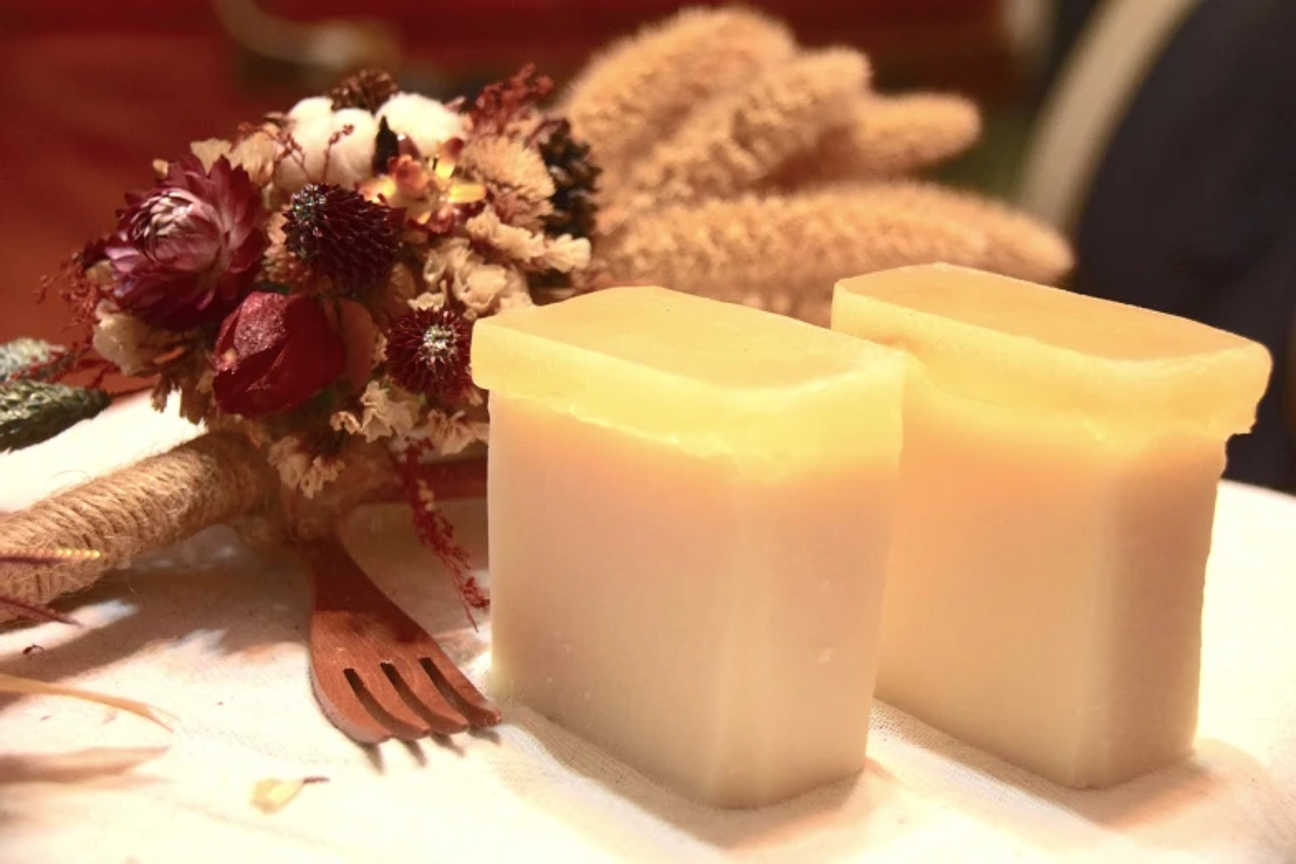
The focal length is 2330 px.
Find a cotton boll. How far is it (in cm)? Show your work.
Pixel: (338, 156)
Endpoints: (275, 181), (376, 124)
Apparent size = sqrt((376 - 275)^2 + (181 - 124)^2) = 116 px
True size: about 2.3 cm
Distance = focal length * true size / apparent size = 2330 * 2.3 / 116 = 46.2 cm
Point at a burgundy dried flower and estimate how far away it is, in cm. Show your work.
Pixel: (187, 245)
Endpoints: (143, 318), (237, 169)
Apparent size = sqrt((237 - 143)^2 + (318 - 169)^2) = 176 px
True size: about 3.4 cm
Distance = focal length * true size / apparent size = 2330 * 3.4 / 176 = 45.0 cm
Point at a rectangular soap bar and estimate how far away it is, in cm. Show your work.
Pixel: (1051, 513)
Endpoints: (1032, 285), (1076, 782)
Apparent size = sqrt((1076 - 1032)^2 + (782 - 285)^2) = 499 px
True size: about 8.4 cm
Distance = focal length * true size / apparent size = 2330 * 8.4 / 499 = 39.2 cm
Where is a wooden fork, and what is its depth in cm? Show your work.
Pixel: (381, 661)
Endpoints: (302, 545), (442, 734)
Apparent size = sqrt((442 - 302)^2 + (734 - 545)^2) = 235 px
True size: about 4.2 cm
Distance = focal length * true size / apparent size = 2330 * 4.2 / 235 = 41.6 cm
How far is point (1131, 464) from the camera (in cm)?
37.9
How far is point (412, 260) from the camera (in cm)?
45.5
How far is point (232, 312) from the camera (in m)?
0.448
